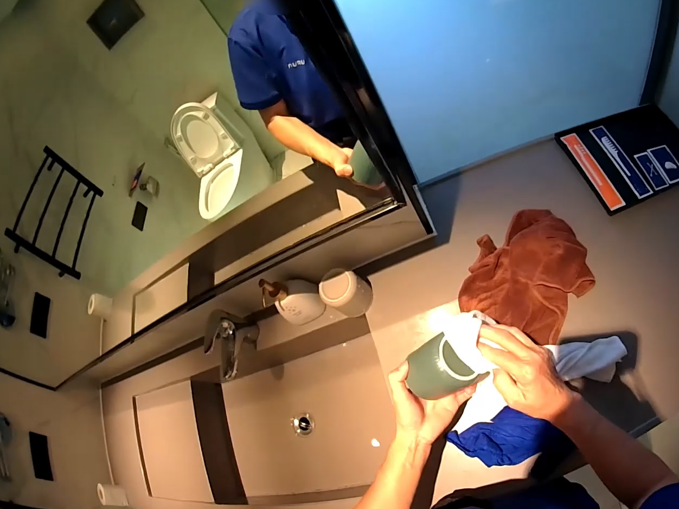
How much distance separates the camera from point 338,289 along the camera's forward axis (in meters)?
0.611

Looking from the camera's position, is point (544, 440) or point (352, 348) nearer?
point (544, 440)

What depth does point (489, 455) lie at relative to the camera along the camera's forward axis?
0.427 m

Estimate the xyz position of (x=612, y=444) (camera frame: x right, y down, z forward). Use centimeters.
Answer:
(30.7, 23.4, 24.6)

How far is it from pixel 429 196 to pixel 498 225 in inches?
6.65

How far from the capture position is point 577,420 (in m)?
0.287

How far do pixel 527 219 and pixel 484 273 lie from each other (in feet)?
0.498

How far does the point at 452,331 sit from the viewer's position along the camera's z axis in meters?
0.383

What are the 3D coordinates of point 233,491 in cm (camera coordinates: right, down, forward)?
(-33.4, 62.8, 71.1)

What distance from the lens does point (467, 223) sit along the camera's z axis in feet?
2.103

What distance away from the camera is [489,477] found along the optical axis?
1.416ft

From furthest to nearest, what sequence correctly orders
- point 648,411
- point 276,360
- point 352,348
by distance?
point 276,360
point 352,348
point 648,411

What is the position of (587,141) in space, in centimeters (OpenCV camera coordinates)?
(54.5, -26.9, 57.0)

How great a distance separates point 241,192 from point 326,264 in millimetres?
1370

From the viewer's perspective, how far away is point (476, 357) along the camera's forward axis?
365mm

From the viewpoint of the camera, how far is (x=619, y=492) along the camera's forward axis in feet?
0.738

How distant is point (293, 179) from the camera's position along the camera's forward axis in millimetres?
929

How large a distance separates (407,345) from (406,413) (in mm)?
187

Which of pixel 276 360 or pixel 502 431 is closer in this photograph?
pixel 502 431

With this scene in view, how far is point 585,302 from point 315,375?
2.153ft

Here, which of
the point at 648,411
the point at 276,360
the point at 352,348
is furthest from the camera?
the point at 276,360

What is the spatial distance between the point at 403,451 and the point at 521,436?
21.3 centimetres
